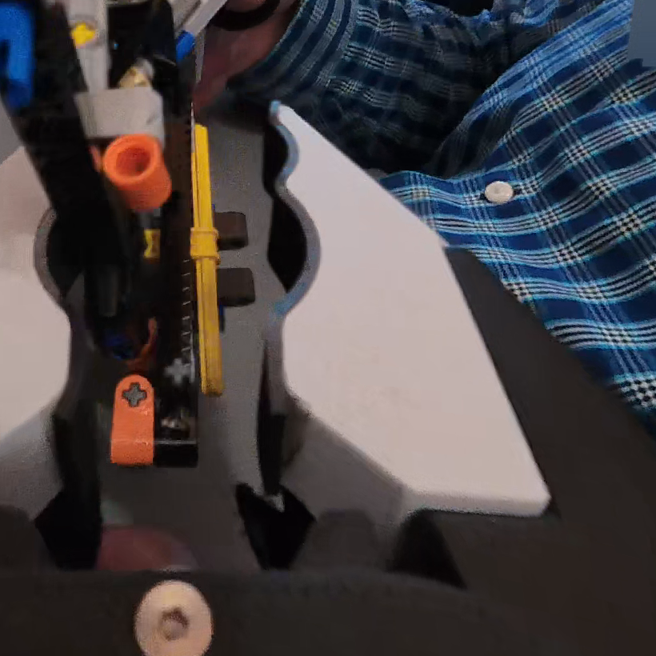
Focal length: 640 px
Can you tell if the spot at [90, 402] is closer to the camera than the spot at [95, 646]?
No
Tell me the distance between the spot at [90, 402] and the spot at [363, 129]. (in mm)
250 millimetres
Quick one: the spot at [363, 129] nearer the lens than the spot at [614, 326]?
No
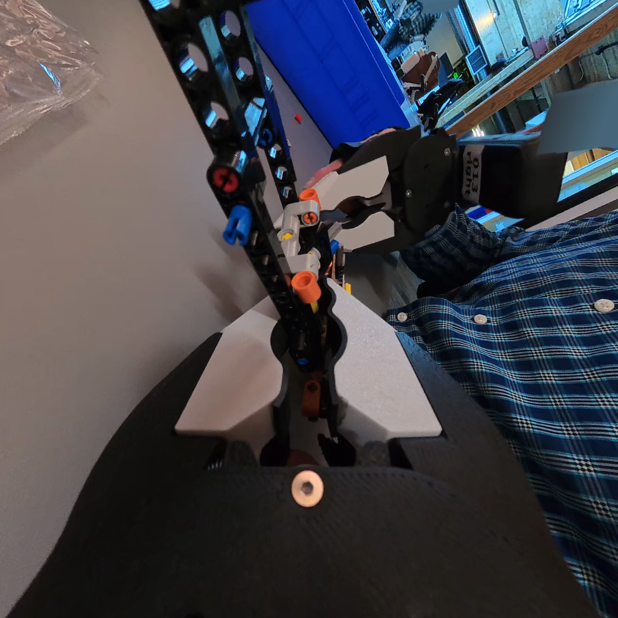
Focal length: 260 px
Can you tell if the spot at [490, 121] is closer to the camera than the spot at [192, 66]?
No
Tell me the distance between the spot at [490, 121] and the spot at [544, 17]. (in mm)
1381 millimetres
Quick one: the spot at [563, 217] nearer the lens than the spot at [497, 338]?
No
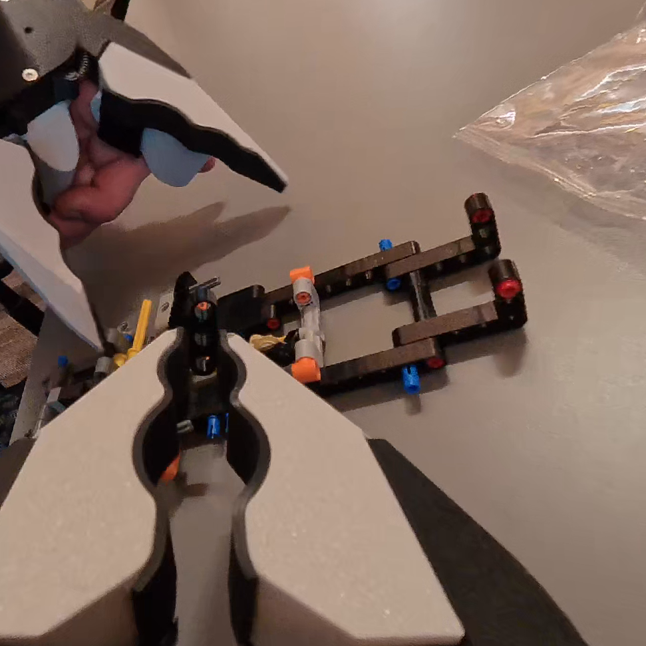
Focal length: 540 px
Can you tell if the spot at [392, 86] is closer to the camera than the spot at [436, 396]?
No
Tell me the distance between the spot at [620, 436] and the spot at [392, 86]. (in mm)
213 millimetres
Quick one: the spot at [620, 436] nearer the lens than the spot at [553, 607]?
No
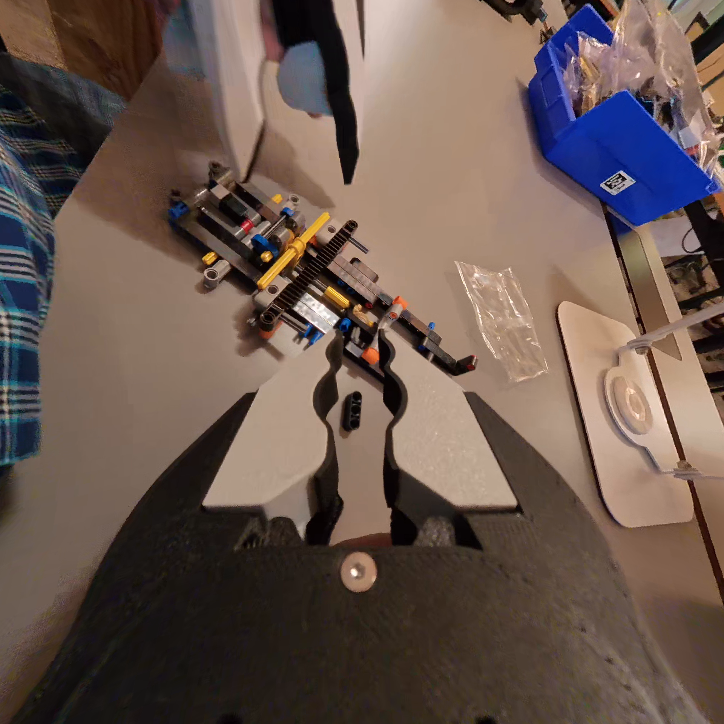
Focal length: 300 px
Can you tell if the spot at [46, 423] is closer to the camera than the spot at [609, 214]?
Yes
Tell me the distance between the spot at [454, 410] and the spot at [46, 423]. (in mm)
157 millimetres
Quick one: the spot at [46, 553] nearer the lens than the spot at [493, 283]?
Yes
